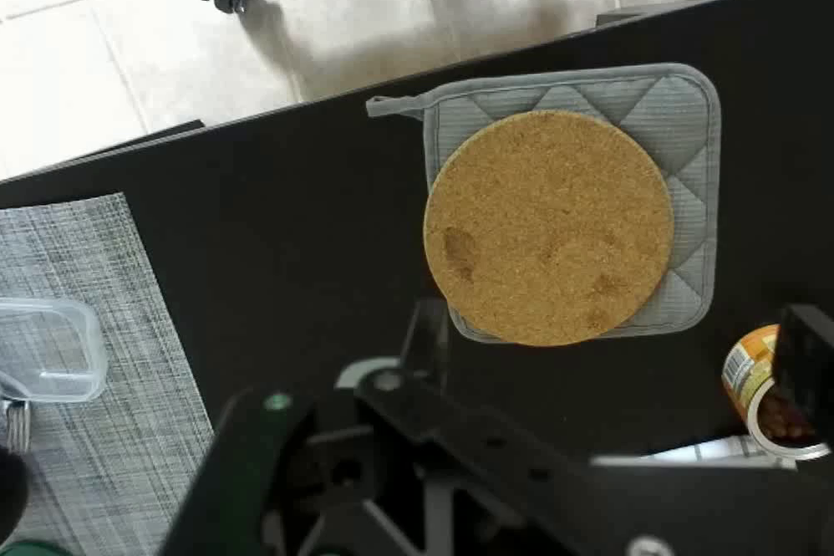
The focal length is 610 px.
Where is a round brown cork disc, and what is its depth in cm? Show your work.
Pixel: (548, 216)
Edge pixels: (424, 228), (673, 228)
Span in the image = 673 - 424 = 249 px
Actual span: about 18.1 cm
Distance from the camera = focal length * actual span / span in the image = 610 * 18.1 / 249 = 44.3 cm
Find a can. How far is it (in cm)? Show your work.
Pixel: (749, 383)
Edge pixels: (743, 337), (793, 459)
Span in the image = sqrt((793 - 743)^2 + (459 - 337)^2) = 132 px
Actual span: about 9.7 cm
Distance from the camera = focal length * actual span / span in the image = 610 * 9.7 / 132 = 44.8 cm
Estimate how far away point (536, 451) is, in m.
0.09
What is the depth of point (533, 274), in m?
0.46
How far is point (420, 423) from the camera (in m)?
0.10
